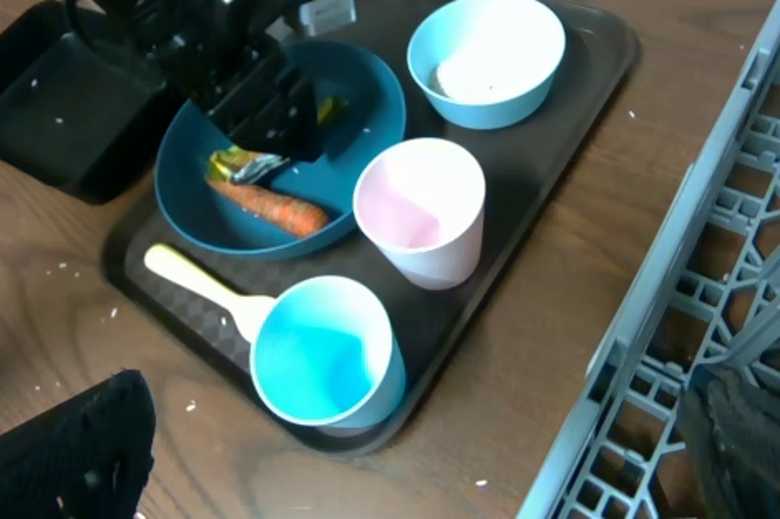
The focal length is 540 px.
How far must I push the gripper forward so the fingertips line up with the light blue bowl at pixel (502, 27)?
Roughly 39.7 centimeters.
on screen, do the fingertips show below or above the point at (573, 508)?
Above.
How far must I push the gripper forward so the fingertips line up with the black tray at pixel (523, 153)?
Roughly 32.3 centimeters.
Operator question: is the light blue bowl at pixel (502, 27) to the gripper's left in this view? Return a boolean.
false
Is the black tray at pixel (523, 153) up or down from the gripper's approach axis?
Down.
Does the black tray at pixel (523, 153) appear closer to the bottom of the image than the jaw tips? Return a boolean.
False.
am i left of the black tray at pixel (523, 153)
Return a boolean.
true
